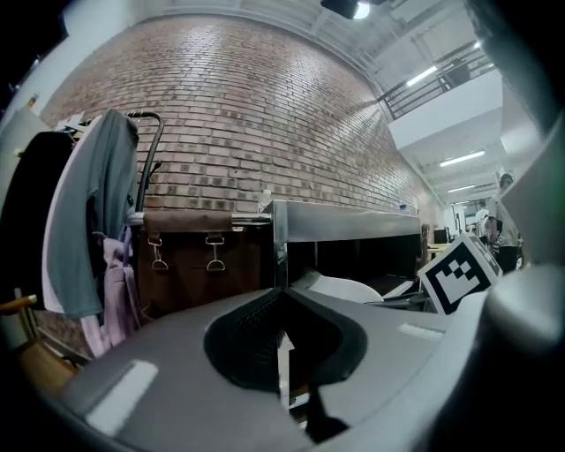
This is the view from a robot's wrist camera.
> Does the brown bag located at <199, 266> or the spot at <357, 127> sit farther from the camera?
The spot at <357, 127>.
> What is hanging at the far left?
Clothes on a rack
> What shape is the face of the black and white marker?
Square
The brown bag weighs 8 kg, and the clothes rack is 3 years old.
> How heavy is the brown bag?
8 kg
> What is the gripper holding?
The gripper doesn't appear to be holding anything.
